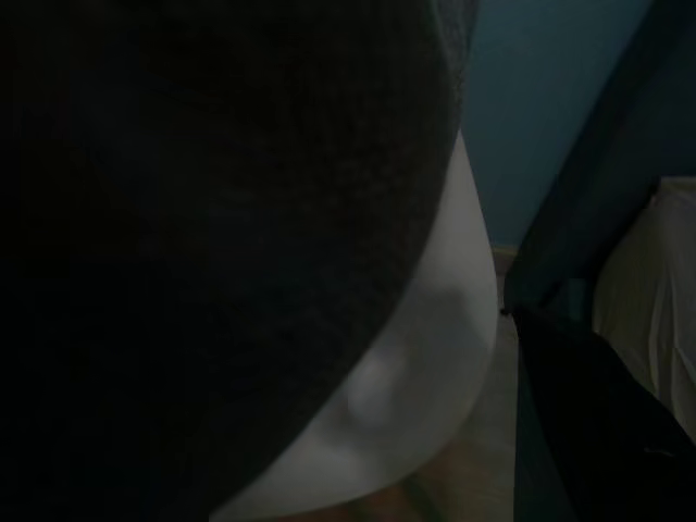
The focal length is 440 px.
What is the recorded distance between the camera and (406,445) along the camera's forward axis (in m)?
0.272

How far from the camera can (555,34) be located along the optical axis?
0.471 m

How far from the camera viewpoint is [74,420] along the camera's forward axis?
57mm

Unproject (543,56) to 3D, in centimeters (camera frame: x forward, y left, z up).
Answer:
(49.4, -21.7, 22.4)

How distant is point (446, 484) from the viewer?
788 millimetres

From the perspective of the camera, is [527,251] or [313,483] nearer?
[313,483]

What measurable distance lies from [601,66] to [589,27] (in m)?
0.050

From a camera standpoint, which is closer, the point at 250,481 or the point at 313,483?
the point at 250,481

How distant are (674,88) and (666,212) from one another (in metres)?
0.123

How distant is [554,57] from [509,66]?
0.155 feet

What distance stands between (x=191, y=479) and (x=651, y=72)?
530mm

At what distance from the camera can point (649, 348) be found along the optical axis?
40.6 cm

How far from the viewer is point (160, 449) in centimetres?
6.2

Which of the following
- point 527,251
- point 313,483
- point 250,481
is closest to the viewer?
point 250,481

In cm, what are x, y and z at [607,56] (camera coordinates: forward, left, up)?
(47.6, -27.8, 21.6)

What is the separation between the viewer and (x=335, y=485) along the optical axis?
0.260m

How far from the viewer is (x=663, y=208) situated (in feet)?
1.501

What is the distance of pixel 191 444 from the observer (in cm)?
6.6

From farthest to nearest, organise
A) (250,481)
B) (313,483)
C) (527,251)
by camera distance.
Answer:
(527,251), (313,483), (250,481)

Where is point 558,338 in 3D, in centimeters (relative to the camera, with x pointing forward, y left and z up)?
(8.2, -3.9, -1.5)

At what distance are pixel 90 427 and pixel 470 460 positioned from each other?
0.852 metres

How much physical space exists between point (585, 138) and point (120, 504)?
2.042 feet
